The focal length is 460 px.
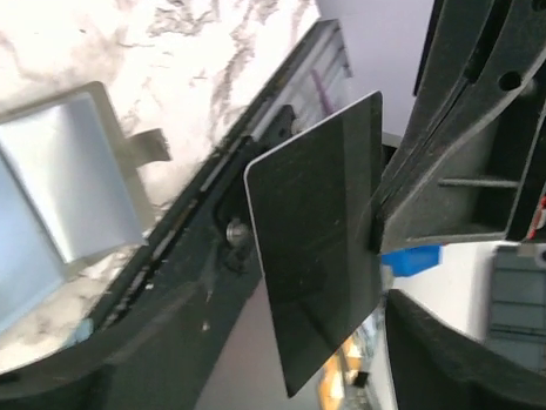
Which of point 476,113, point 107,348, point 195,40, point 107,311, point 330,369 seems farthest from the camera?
point 330,369

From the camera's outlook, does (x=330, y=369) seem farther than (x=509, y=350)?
No

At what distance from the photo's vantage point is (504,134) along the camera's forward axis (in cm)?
18.6

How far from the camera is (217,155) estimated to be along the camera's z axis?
447mm

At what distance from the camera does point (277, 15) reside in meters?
0.55

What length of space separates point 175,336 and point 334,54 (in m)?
0.64

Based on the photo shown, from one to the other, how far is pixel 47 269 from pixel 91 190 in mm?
52

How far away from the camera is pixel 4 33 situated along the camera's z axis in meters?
0.27

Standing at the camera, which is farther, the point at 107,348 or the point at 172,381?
the point at 172,381

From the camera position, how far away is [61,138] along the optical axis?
27.6 cm

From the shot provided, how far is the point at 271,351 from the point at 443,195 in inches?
16.28

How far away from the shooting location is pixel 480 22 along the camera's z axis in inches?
7.10

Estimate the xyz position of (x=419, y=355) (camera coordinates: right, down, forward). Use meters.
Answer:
(0.033, 0.033, 0.098)

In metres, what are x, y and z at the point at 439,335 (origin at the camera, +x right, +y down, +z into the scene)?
(0.036, 0.028, 0.096)

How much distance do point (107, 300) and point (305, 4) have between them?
0.46 metres

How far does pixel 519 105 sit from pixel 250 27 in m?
0.37

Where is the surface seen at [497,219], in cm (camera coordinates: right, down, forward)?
(9.7, 0.6, 19.1)

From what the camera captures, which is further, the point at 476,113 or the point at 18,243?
the point at 18,243

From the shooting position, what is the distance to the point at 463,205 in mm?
185

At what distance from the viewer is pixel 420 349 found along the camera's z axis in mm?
97

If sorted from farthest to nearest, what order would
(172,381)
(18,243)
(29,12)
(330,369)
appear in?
(330,369) > (29,12) > (18,243) > (172,381)

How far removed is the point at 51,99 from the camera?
0.30 metres

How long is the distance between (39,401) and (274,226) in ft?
0.21
